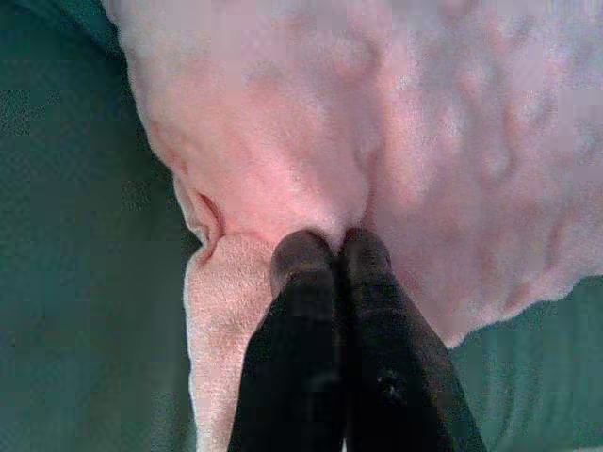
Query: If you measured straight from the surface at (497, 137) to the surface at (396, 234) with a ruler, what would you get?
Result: 50 millimetres.
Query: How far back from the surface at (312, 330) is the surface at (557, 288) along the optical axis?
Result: 96 millimetres.
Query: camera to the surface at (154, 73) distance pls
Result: 121 millimetres.
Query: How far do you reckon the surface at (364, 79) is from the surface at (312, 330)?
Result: 72 millimetres.
